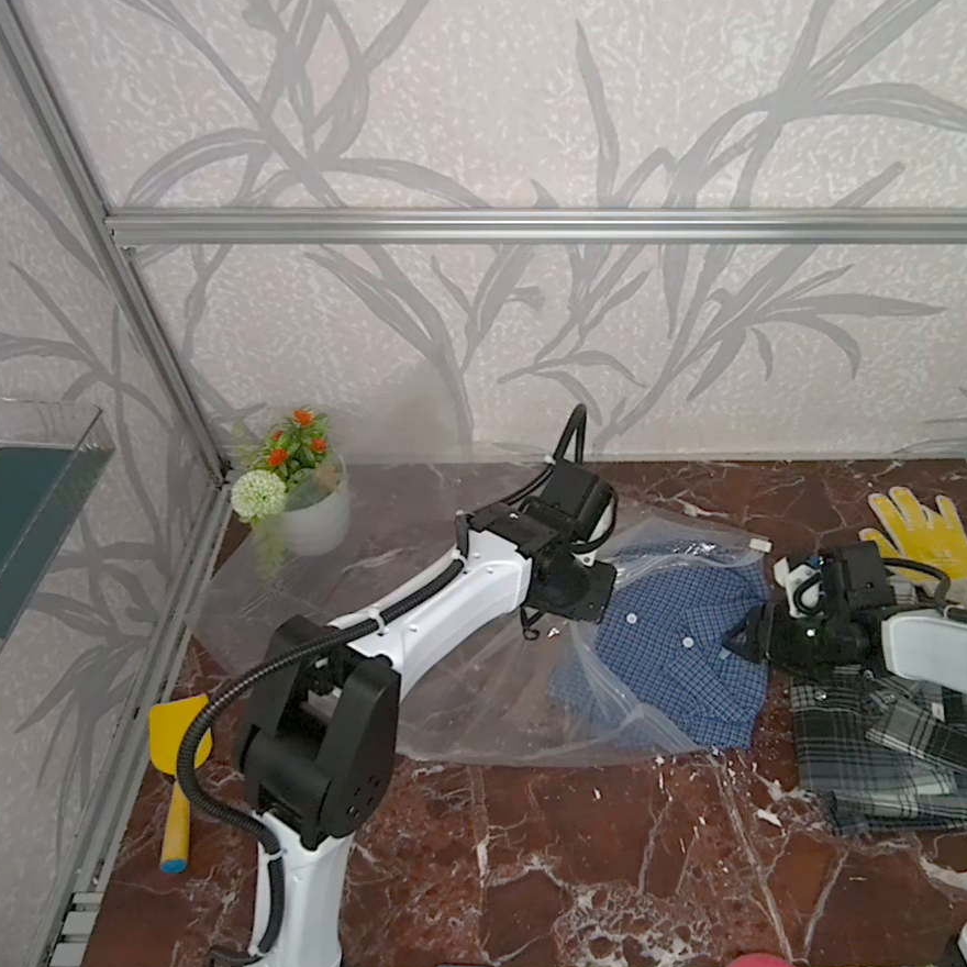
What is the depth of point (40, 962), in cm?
83.5
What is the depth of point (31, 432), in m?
0.880
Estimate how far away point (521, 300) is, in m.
1.065
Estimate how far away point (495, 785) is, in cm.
91.4
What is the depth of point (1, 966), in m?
0.817
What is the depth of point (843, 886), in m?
0.842
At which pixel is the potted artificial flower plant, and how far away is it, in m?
(297, 499), 1.007 m
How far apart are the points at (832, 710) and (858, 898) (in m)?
0.199
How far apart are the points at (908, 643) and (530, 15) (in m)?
0.705
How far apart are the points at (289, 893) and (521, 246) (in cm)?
76.1
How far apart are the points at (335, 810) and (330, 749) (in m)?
0.038
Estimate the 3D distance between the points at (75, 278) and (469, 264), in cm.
45.7
